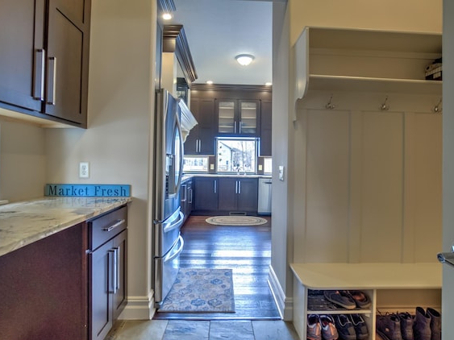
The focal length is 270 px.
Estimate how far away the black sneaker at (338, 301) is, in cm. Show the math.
Edges: (323, 292), (356, 305)
Real size parallel to the image plane ≈ 23.4 cm
Size in pixels = √((356 − 323)² + (305 − 292)²) = 35 px
Distance from the camera = focal length × real size ÷ size in pixels = 270 × 23.4 ÷ 35 = 180.5 cm
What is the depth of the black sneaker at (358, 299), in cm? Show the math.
Edges: (347, 290), (369, 308)
Real size parallel to the image plane ≈ 18.4 cm
Size in pixels = √((369 − 347)² + (308 − 290)²) = 28 px
Distance from the camera = focal length × real size ÷ size in pixels = 270 × 18.4 ÷ 28 = 177.4 cm
